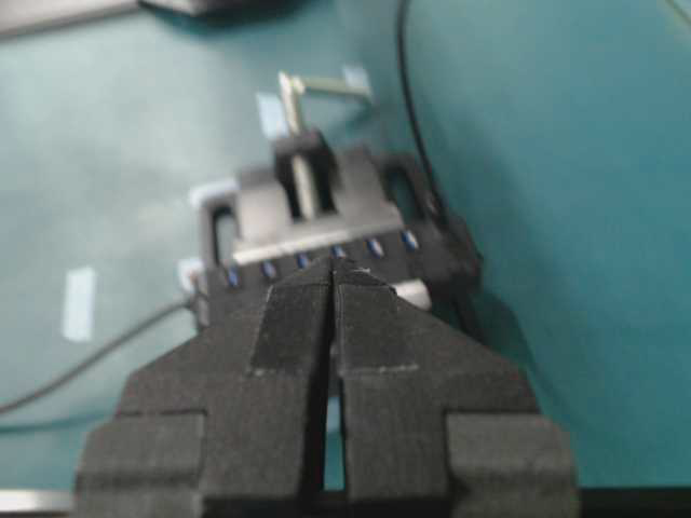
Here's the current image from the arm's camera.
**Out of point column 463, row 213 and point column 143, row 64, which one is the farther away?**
Point column 143, row 64 is further.

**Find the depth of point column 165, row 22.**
26.9 inches or so.

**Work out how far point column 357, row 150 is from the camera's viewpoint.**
Maybe 19.8 inches.

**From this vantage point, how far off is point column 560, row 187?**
It's 19.4 inches away.

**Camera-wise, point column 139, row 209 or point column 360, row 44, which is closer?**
Should be point column 139, row 209.

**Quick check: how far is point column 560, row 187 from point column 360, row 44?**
Close to 9.4 inches.

